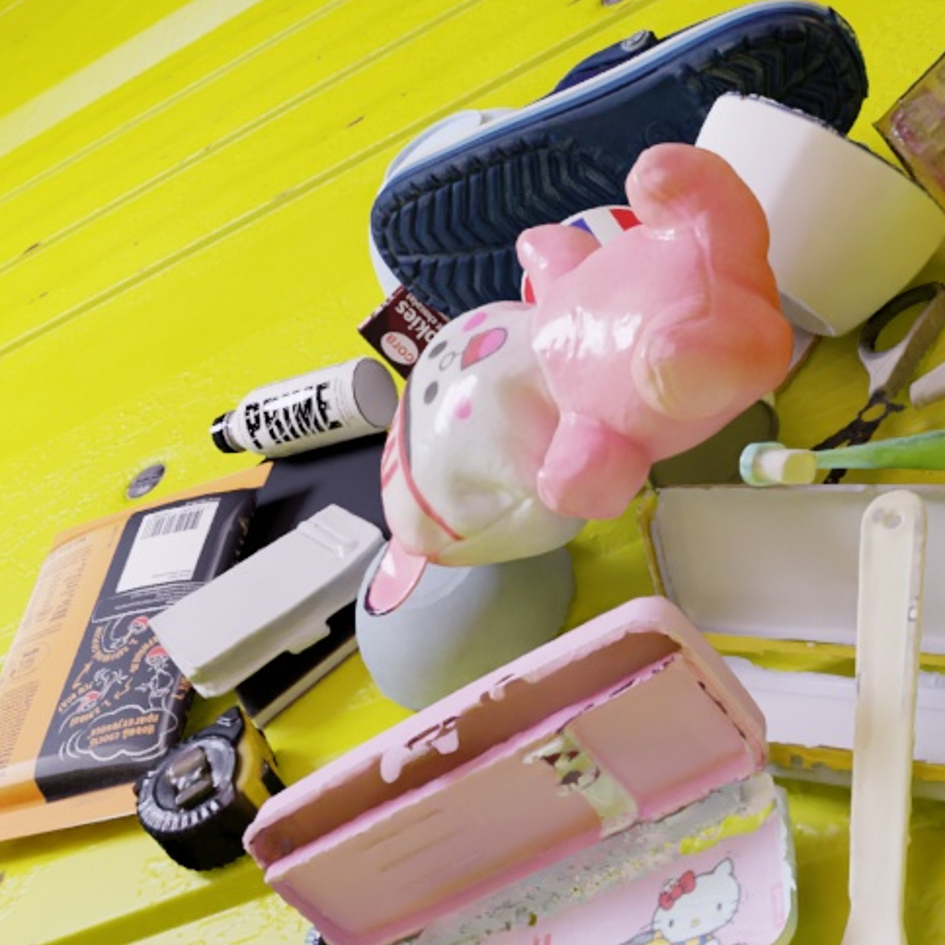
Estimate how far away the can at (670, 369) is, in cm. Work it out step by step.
Opposite edges: (620, 235), (618, 513)
Physical size ≈ 12.3 cm
Size in pixels = √((620 − 618)² + (513 − 235)²) = 278 px
Focal length ≈ 1790 px
Distance = focal length × physical size / size in pixels = 1790 × 12.3 / 278 = 79.2 cm
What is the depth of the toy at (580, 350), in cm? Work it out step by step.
Opposite edges: (369, 602), (773, 275)
Physical size ≈ 20.7 cm
Size in pixels = √((773 − 369)² + (602 − 275)²) = 520 px
Distance = focal length × physical size / size in pixels = 1790 × 20.7 / 520 = 71.3 cm
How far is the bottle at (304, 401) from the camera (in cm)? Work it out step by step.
Opposite edges: (213, 441), (396, 388)
Physical size ≈ 10.5 cm
Size in pixels = √((396 − 213)² + (441 − 388)²) = 191 px
Distance = focal length × physical size / size in pixels = 1790 × 10.5 / 191 = 98.4 cm
